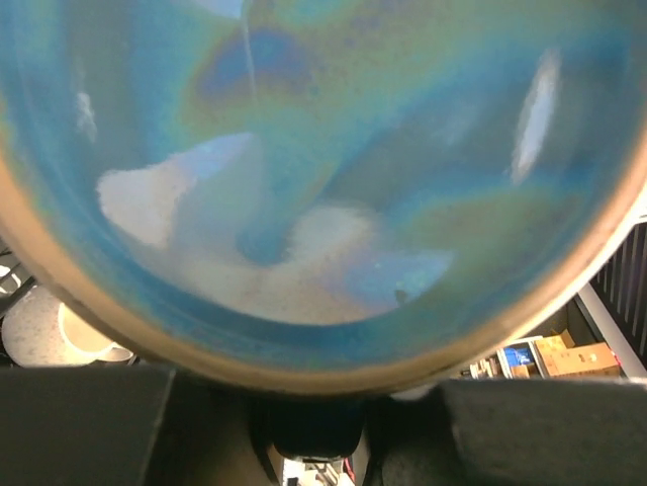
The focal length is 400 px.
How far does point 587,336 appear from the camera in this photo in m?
3.704

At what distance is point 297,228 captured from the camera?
0.074m

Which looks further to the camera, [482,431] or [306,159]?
[306,159]

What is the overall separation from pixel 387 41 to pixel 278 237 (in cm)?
3.9

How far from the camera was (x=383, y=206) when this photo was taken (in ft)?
0.244

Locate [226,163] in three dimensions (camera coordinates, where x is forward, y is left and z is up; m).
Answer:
(0.071, 0.018, 0.015)

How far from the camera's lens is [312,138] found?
7.2 centimetres

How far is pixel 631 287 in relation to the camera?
11.169ft

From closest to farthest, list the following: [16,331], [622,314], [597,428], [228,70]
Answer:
1. [597,428]
2. [228,70]
3. [16,331]
4. [622,314]

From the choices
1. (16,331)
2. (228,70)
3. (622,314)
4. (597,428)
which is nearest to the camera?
(597,428)

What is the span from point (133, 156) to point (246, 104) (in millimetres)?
22

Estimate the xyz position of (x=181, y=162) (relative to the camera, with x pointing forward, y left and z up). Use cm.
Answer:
(7.0, 2.6, 1.5)

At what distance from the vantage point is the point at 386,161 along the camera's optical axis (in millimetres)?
74

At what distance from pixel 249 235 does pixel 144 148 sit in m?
0.024

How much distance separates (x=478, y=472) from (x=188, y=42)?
0.244ft

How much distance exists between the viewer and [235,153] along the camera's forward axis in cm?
7.1

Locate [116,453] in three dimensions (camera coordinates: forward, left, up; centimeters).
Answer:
(3.8, 2.0, -2.0)

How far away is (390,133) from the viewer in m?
0.073

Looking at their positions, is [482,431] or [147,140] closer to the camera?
[482,431]

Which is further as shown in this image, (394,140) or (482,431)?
(394,140)

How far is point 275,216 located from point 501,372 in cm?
406.2

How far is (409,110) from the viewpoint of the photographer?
0.071 m
